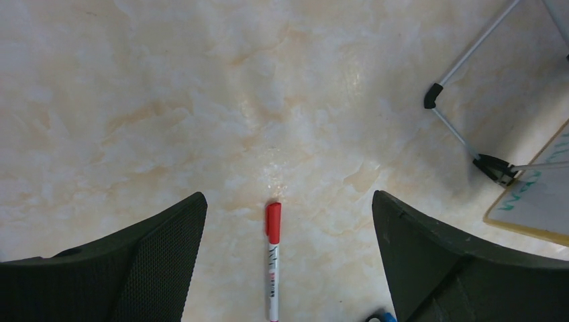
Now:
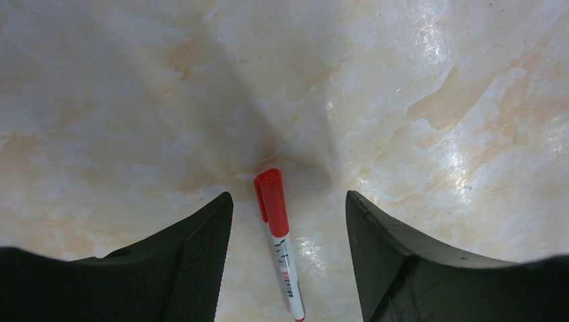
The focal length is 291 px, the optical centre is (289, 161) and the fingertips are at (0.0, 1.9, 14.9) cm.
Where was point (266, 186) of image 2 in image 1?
[272, 210]
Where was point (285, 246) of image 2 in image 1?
[276, 252]
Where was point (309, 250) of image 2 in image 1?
[287, 263]
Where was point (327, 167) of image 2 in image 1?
[303, 206]
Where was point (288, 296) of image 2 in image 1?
[270, 296]
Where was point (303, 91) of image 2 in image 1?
[294, 164]
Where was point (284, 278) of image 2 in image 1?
[270, 278]
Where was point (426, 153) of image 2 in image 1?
[353, 205]
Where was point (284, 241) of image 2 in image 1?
[276, 248]
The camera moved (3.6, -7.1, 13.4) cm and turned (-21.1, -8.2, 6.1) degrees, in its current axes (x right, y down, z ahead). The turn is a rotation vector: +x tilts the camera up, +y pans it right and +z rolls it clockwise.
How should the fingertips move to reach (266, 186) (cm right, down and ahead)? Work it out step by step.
Match in image 1: (272, 210)
Lens distortion: small
Corrected for the turn = (272, 210) rotated by (21.1, 8.2, -6.1) degrees = (314, 101)
Shift in y = 101 − 186 = -85 px
Pixels from centre = 101 − 161 = -60 px
Depth = (focal length × move down − pixels from centre × move ahead) / shift = (291 × (-7.1) − (-60) × 13.4) / (-85) = (-2066.1 − (-804)) / (-85) = -1262.1 / (-85) = 14.8 cm
Right of the camera = (x − centre x) × depth / focal length = (266 − 289) × 14.8 / 291 = -1.2 cm
Down from the camera = (y − centre y) × depth / focal length = (186 − 161) × 14.8 / 291 = 1.3 cm
From the fingertips = (right, down, depth) − fingertips = (-1.2, 1.3, 14.8) − (0.0, 1.9, 14.9) = (-1.2, -0.6, -0.1) cm
Between the fingers? yes
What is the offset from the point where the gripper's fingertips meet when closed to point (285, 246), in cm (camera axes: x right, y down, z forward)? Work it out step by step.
Match in image 1: (276, 252)
Lens distortion: small
Corrected for the turn = (276, 252) rotated by (21.1, 8.2, -6.1) degrees = (322, 141)
Shift in y = 141 − 246 = -105 px
Pixels from centre = 141 − 161 = -20 px
Depth = (focal length × move down − pixels from centre × move ahead) / shift = (291 × (-7.1) − (-20) × 13.4) / (-105) = (-2066.1 − (-268)) / (-105) = -1798.1 / (-105) = 17.1 cm
Right of the camera = (x − centre x) × depth / focal length = (285 − 289) × 17.1 / 291 = -0.2 cm
Down from the camera = (y − centre y) × depth / focal length = (246 − 161) × 17.1 / 291 = 5.0 cm
From the fingertips = (right, down, depth) − fingertips = (-0.2, 5.0, 17.1) − (0.0, 1.9, 14.9) = (-0.2, 3.1, 2.2) cm
Between the fingers? no
